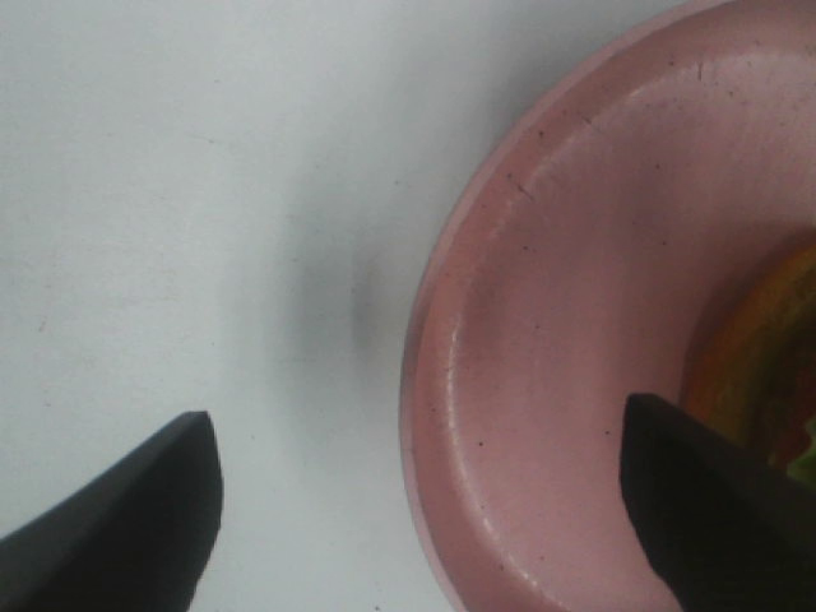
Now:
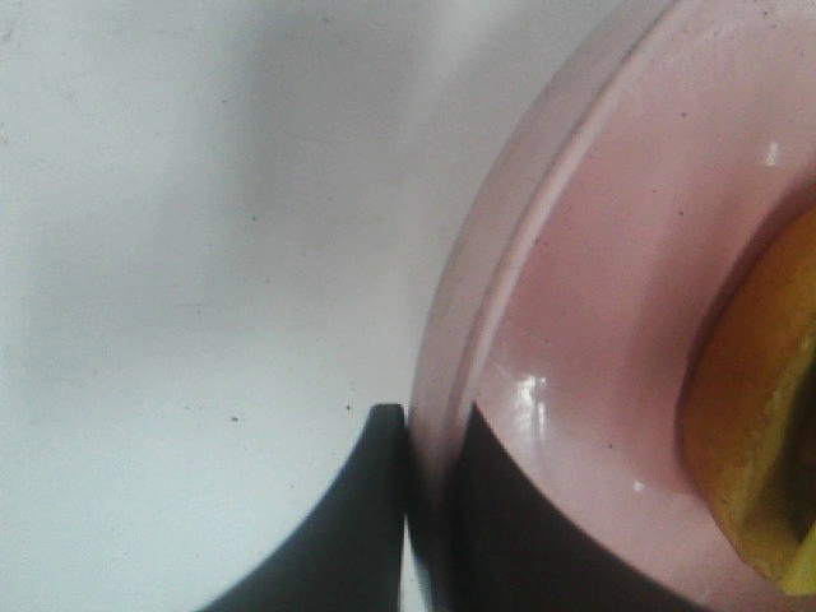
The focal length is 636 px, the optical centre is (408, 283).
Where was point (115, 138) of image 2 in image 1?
[113, 400]
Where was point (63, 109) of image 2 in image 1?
[70, 385]
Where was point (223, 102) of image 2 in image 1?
[198, 356]
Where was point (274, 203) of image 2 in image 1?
[257, 432]
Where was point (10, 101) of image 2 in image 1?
[31, 387]
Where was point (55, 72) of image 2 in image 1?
[61, 359]
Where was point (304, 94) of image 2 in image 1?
[269, 337]
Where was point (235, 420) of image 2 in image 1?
out of view
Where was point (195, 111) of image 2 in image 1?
[176, 368]
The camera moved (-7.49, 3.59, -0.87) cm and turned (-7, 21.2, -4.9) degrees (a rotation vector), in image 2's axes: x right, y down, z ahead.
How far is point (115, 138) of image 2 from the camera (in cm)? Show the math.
Match in image 1: (113, 400)
Lens distortion: small
Corrected for the turn = (113, 400) rotated by (7, -21.2, 4.9) degrees = (-253, 299)
Disparity in x = -253 - 115 = -368 px
Pixels from centre = -253 - 408 = -661 px
Depth = (focal length * move right - pixels from centre * move ahead) / disparity = (636 * (-7.49) - (-661) * (-0.87)) / (-368) = (-4763.64 - 575.07) / (-368) = -5338.71 / (-368) = 14.5 cm
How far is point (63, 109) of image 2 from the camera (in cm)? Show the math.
Match in image 1: (70, 385)
Lens distortion: small
Corrected for the turn = (70, 385) rotated by (7, -21.2, 4.9) degrees = (-329, 276)
Disparity in x = -329 - 63 = -392 px
Pixels from centre = -329 - 408 = -737 px
Depth = (focal length * move right - pixels from centre * move ahead) / disparity = (636 * (-7.49) - (-737) * (-0.87)) / (-392) = (-4763.64 - 641.19) / (-392) = -5404.83 / (-392) = 13.8 cm
